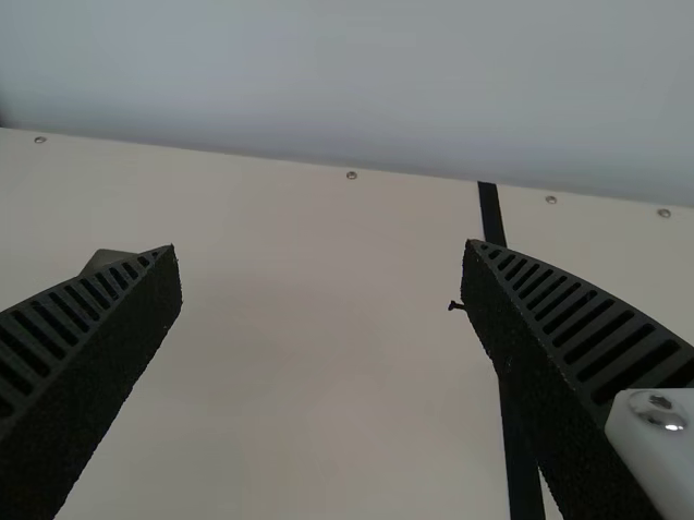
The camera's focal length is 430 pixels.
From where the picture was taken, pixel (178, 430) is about 0.328 m away.
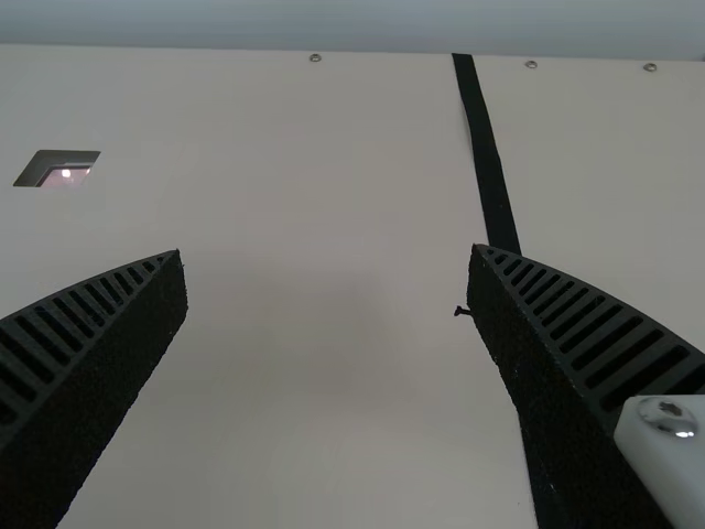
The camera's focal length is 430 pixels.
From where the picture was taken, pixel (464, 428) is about 0.256 m away.
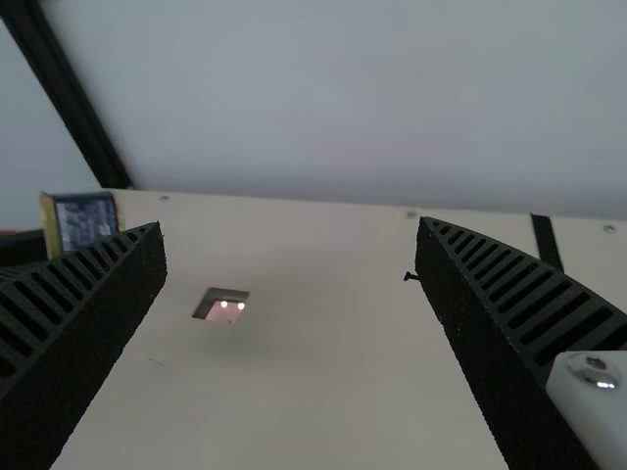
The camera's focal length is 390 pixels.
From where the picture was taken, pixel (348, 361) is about 0.410 m away.
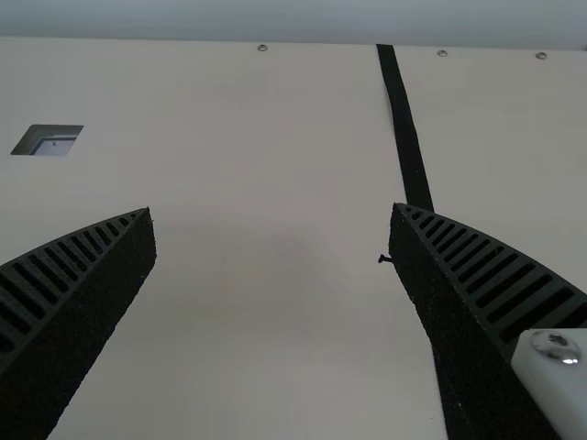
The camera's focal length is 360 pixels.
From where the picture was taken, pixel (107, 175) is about 0.360 m away.
